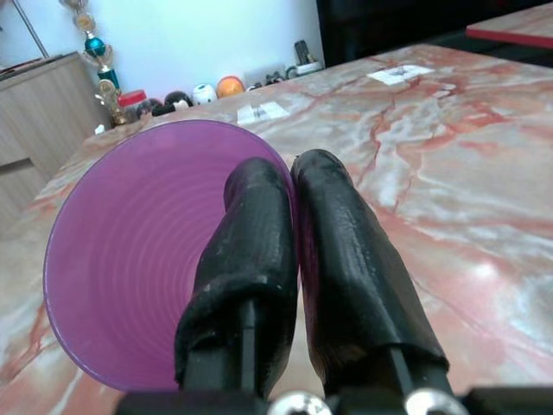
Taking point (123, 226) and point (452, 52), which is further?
point (452, 52)

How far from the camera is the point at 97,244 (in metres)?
0.110

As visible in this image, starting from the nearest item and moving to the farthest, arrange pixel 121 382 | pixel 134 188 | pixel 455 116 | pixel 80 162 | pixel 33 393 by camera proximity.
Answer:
1. pixel 121 382
2. pixel 134 188
3. pixel 33 393
4. pixel 455 116
5. pixel 80 162

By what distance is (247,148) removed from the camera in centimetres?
11.3

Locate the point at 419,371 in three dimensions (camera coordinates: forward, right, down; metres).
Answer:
(0.062, 0.026, 0.030)

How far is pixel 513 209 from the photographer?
0.304 metres

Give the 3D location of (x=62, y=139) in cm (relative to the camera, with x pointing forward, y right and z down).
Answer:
(100.8, -61.2, -18.8)

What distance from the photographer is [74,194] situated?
0.101m

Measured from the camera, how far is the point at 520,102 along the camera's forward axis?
0.484 m

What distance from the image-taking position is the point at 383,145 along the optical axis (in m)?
0.466

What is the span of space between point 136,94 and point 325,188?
4.261ft

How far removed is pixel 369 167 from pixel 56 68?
1105mm

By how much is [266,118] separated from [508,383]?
1.915ft

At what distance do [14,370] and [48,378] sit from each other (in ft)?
0.130

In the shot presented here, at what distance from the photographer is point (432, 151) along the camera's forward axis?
422 mm

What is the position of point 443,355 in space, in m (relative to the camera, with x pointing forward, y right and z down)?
(0.065, 0.031, 0.028)

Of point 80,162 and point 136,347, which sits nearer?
point 136,347

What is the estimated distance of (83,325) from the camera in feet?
0.315

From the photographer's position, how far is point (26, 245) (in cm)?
46.5

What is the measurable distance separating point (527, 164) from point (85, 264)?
407mm

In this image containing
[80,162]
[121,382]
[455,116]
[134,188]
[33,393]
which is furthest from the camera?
[80,162]

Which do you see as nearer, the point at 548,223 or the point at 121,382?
the point at 121,382

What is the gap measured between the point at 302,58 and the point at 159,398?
1511 millimetres
